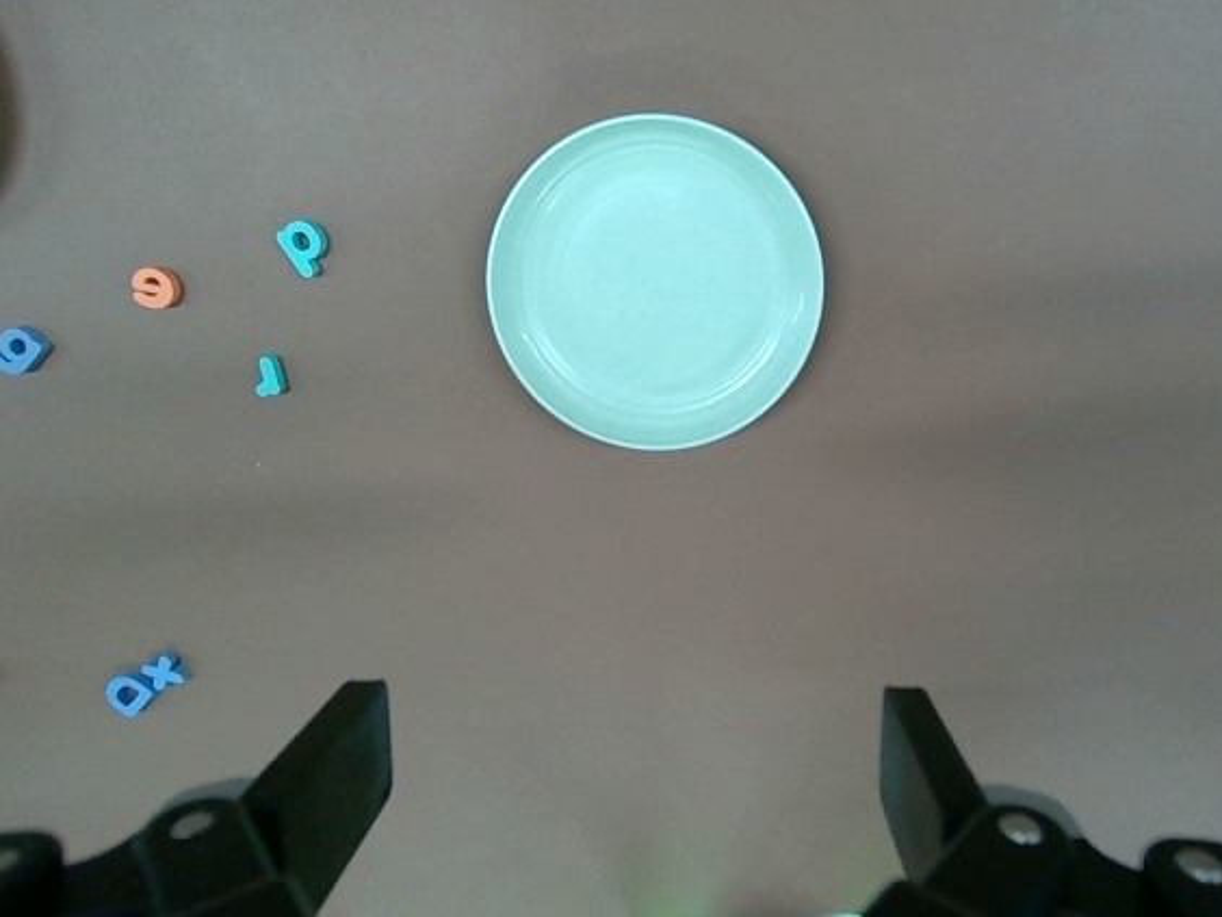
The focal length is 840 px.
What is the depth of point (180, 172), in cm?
50.5
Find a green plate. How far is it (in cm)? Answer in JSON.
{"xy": [653, 282], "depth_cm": 51.3}
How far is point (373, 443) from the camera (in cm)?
55.3
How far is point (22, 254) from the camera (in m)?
0.522
